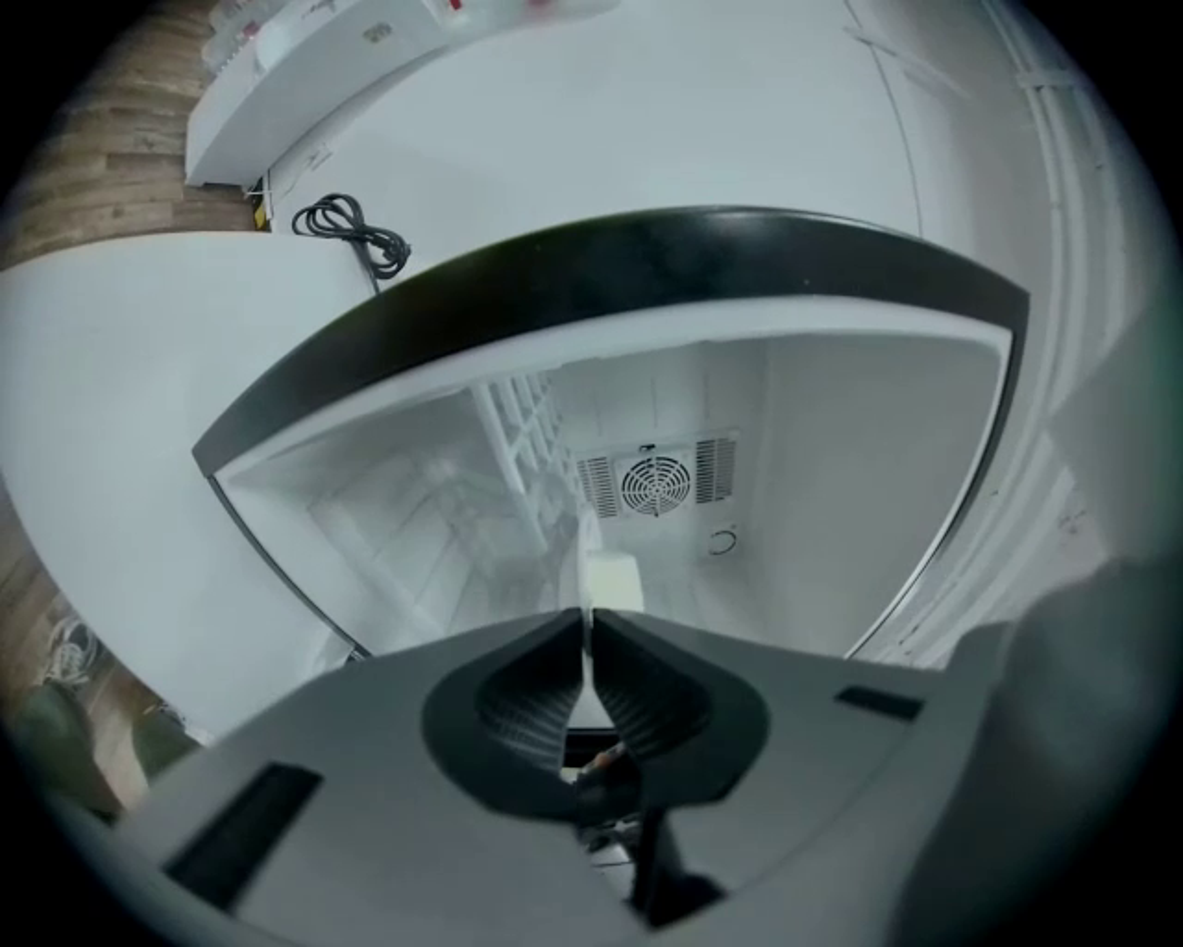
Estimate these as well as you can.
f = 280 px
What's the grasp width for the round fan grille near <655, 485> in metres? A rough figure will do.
0.08

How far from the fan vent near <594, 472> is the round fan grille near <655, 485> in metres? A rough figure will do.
0.07

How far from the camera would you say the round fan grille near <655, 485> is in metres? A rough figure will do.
0.31

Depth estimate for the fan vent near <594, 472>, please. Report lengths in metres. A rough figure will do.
0.32

